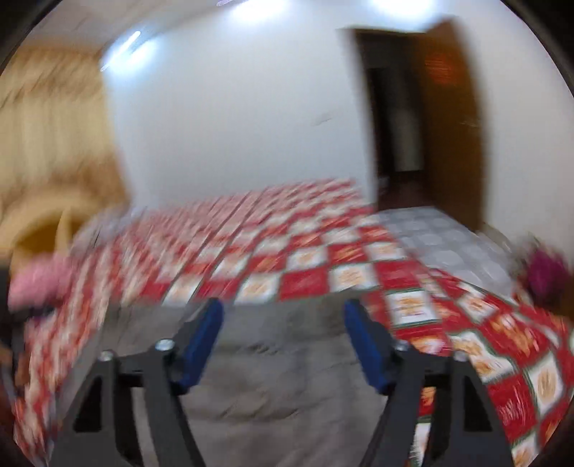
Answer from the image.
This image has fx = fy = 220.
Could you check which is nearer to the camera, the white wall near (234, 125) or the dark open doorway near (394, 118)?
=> white wall
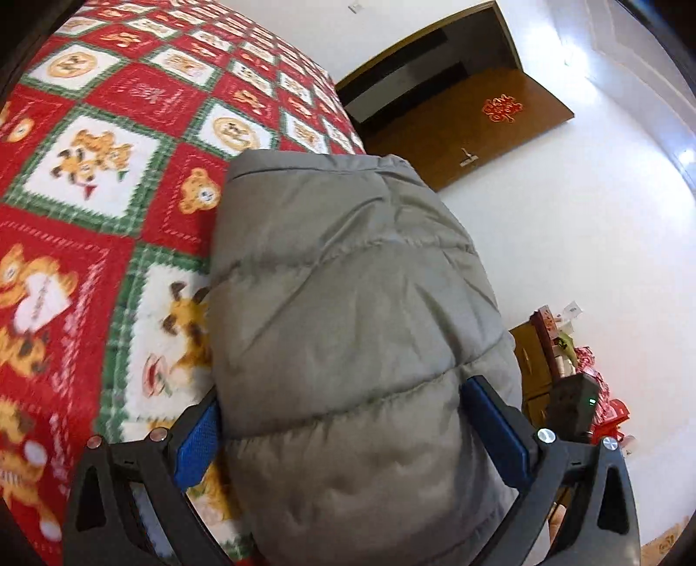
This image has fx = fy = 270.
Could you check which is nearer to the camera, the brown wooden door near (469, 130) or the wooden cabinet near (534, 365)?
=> wooden cabinet
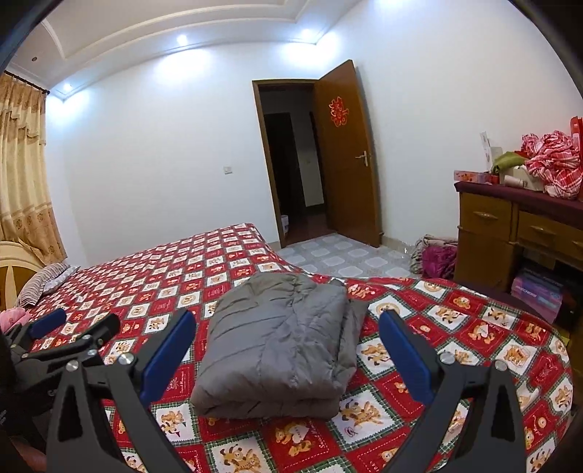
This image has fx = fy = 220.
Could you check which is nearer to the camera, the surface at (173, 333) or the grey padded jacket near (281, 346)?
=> surface at (173, 333)
